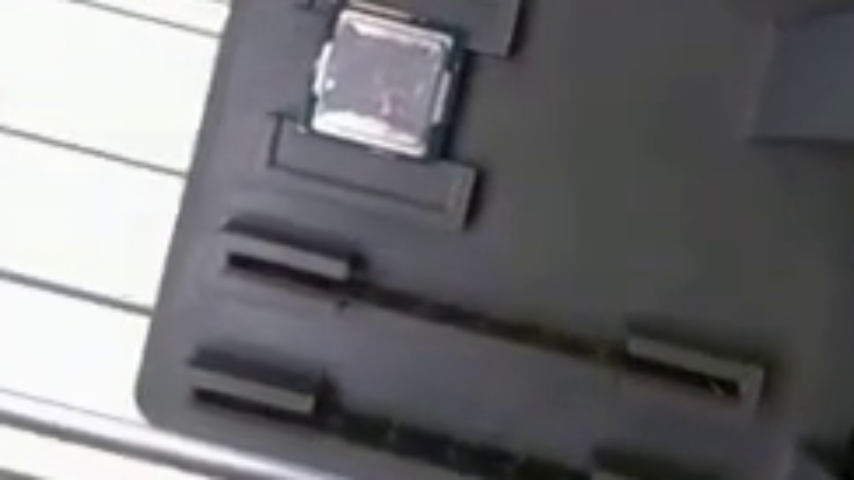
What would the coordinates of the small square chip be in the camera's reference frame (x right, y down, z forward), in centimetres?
(-2.0, -3.1, 35.6)
